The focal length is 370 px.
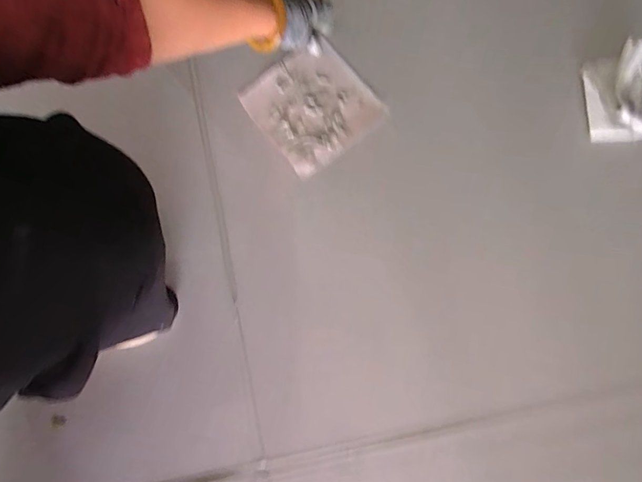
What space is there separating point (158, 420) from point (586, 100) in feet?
2.449

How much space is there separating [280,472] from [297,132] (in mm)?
470

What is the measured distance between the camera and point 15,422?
52.7cm

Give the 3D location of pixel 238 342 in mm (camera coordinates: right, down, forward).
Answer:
(-120, 147, 545)

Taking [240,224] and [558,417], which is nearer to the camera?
[558,417]

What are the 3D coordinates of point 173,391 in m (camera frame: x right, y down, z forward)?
(-0.210, 0.214, 0.537)

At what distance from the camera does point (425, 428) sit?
470 millimetres

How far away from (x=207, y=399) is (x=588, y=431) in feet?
1.627

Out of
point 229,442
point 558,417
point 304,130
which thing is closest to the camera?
point 558,417

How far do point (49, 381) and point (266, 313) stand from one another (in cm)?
31.6

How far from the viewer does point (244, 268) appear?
1.860 ft

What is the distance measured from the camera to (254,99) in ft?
1.929

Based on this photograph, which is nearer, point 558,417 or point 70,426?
point 558,417

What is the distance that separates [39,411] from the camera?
538 mm

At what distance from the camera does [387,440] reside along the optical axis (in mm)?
478

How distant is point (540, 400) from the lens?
0.464 m

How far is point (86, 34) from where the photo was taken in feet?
0.913

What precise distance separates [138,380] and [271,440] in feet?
0.696

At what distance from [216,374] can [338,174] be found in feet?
1.117

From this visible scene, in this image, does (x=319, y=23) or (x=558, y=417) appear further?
(x=319, y=23)

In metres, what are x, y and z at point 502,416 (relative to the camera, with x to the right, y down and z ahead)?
(0.230, 0.222, 0.462)

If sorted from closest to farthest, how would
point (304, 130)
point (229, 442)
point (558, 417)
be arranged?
point (558, 417) → point (229, 442) → point (304, 130)

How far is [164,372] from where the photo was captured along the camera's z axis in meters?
0.545
